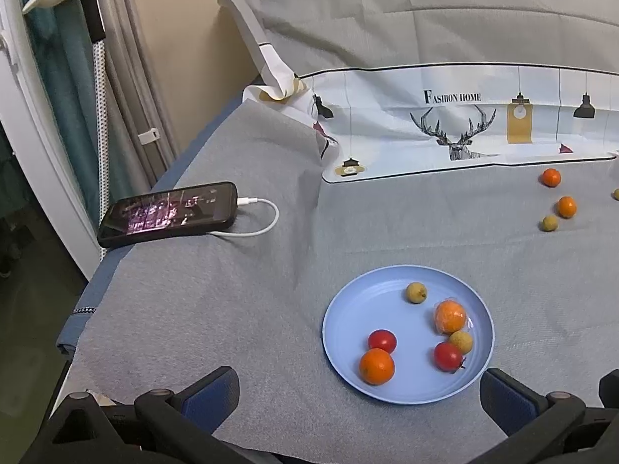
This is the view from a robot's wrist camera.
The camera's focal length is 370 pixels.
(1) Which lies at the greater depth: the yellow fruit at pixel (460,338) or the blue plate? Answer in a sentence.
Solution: The blue plate is further away.
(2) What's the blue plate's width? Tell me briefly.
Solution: About 199mm, judging by the image.
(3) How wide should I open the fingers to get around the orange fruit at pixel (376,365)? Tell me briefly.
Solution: Looks like 37mm.
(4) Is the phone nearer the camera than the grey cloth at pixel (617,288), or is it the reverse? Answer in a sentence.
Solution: The phone is closest.
